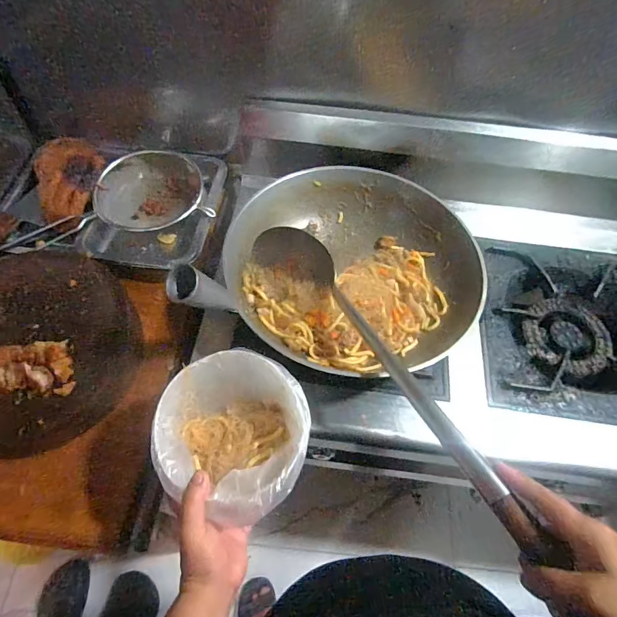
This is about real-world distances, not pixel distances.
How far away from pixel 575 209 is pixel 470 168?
0.231 metres

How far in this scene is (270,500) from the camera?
0.348m

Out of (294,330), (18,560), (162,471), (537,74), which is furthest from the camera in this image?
(18,560)

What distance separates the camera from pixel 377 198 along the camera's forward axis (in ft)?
2.089

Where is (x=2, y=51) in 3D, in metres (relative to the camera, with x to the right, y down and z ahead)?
(-0.496, -0.412, 0.664)

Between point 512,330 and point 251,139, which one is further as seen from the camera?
point 251,139

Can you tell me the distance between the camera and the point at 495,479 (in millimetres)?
322

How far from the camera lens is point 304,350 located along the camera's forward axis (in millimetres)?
496

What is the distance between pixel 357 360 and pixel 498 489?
8.49 inches

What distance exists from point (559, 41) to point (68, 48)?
34.28 inches

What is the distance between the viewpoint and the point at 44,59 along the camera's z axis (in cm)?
69.9

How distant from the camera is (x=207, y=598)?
0.318m

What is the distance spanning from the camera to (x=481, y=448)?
104.0cm

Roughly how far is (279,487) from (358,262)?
14.31 inches

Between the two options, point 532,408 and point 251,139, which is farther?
point 251,139

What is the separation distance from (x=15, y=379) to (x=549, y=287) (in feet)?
2.520

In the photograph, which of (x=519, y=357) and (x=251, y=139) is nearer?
(x=519, y=357)

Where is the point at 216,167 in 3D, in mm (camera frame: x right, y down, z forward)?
(-165, -251, 730)

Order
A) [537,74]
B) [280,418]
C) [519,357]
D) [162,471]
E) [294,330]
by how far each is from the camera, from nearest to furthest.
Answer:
[162,471] < [280,418] < [294,330] < [519,357] < [537,74]

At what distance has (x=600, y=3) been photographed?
0.709 metres

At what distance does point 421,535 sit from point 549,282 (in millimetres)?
941

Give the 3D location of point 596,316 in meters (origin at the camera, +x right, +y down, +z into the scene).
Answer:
(0.452, 0.016, 0.636)

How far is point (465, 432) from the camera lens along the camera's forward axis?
41.49 inches
